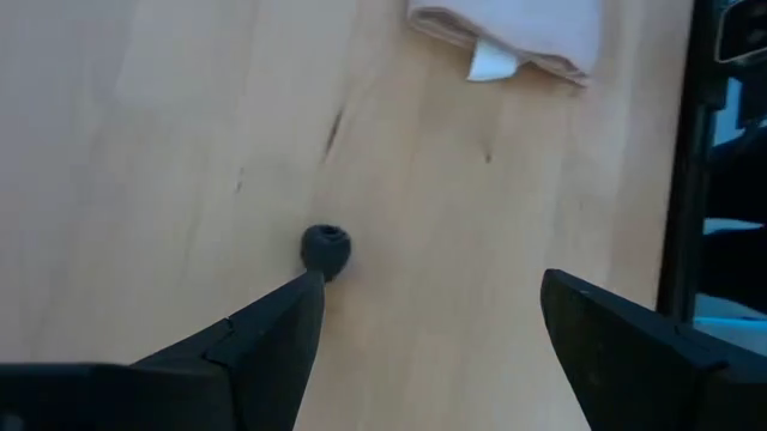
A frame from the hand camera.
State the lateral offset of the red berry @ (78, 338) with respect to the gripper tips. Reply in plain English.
I can't see the red berry here.

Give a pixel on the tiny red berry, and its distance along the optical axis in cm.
This photo doesn't show any tiny red berry.

